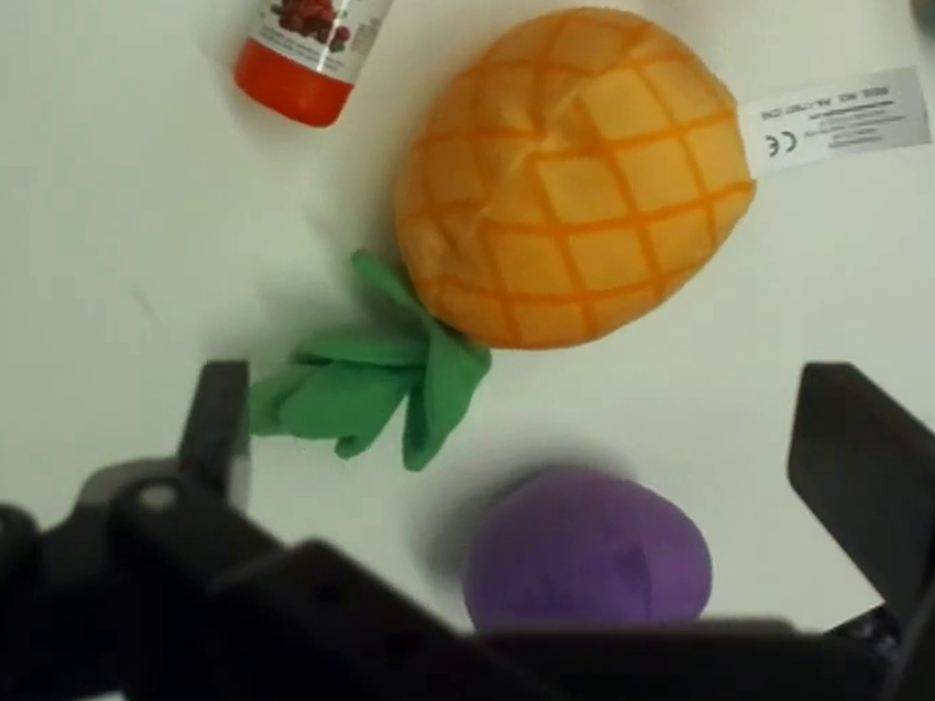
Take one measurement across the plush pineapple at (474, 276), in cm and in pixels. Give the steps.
True size ≈ 15.0 cm
Edge pixels: (314, 437), (694, 56)
Size in the image = √((694 - 314)² + (437 - 56)²) = 538 px
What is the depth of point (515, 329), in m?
0.271
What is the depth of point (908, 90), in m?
0.256
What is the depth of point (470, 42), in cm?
30.9
